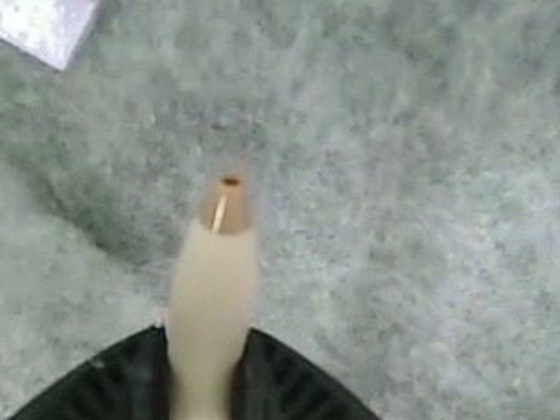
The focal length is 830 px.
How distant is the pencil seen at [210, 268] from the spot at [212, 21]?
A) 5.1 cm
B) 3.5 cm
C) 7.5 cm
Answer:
C
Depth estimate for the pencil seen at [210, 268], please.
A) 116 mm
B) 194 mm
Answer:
A
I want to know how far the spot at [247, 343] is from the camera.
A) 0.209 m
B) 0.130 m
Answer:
B
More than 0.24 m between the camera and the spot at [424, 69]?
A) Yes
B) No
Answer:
B
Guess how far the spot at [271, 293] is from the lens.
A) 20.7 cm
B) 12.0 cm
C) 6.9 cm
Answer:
A
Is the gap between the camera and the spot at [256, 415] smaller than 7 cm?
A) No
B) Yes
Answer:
A
